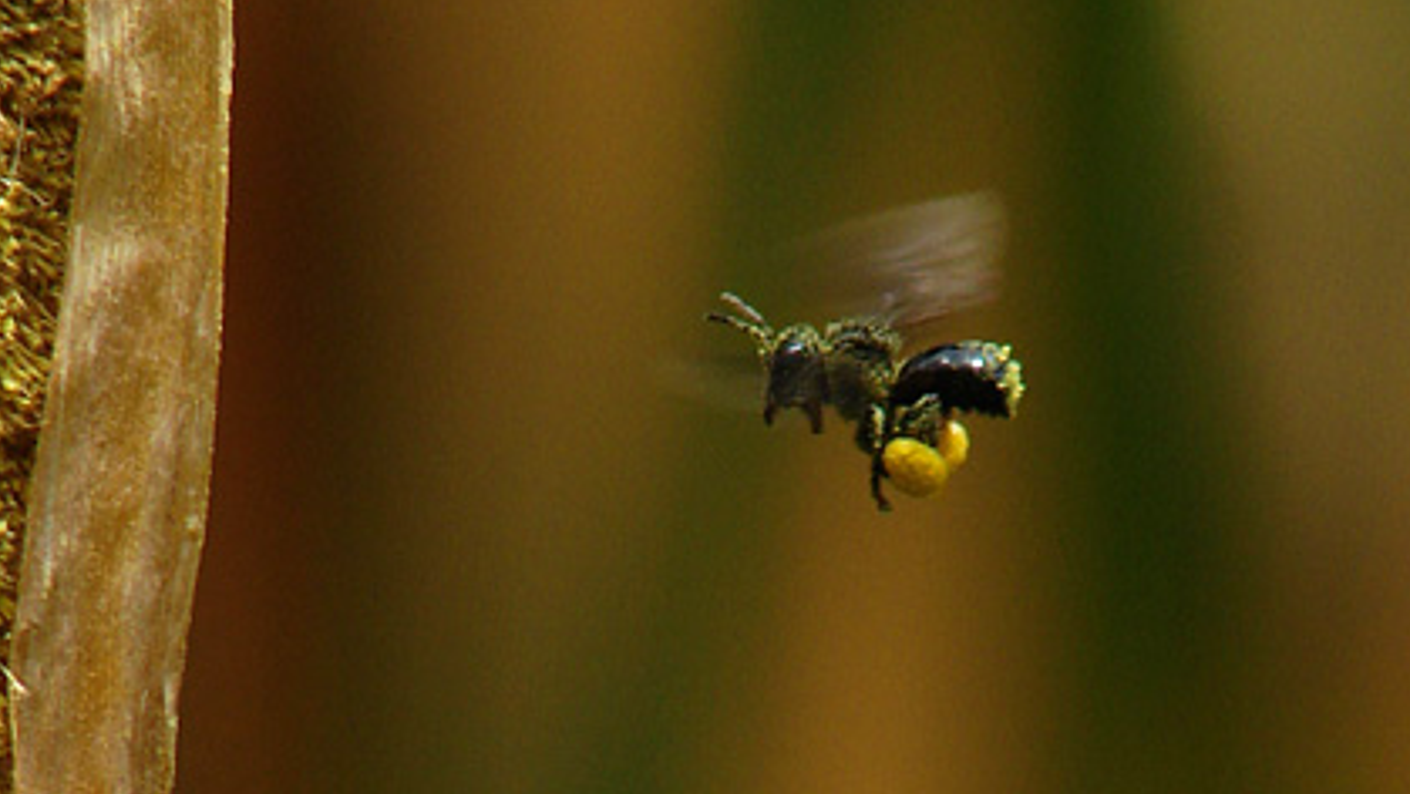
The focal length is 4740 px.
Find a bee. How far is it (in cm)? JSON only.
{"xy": [883, 354], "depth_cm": 16.7}
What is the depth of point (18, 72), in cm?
13.9
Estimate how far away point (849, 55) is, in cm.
17.8
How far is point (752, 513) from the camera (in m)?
0.179
